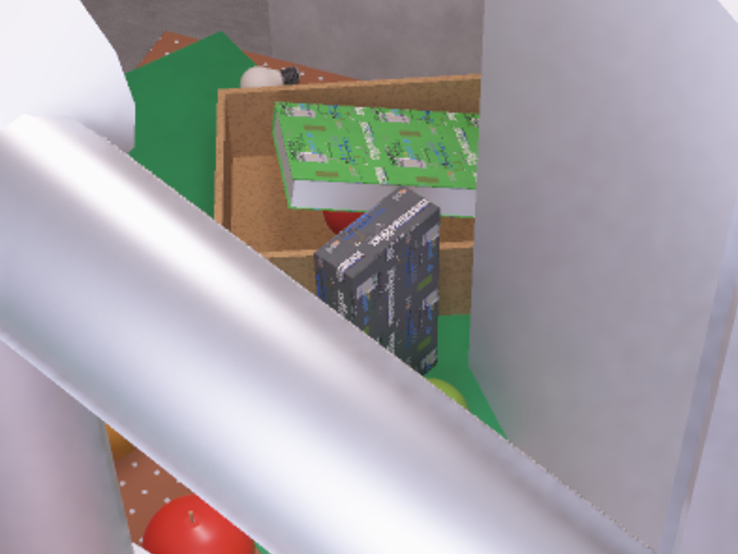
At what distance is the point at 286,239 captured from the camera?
128.0 centimetres

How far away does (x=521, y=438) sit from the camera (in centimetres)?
110.5

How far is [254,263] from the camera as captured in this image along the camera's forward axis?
1.735 ft

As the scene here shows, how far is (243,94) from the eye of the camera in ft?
4.27

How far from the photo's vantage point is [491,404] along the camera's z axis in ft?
3.79

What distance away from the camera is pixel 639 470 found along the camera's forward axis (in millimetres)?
898

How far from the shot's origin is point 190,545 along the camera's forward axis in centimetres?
99.9

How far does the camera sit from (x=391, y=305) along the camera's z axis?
1084mm
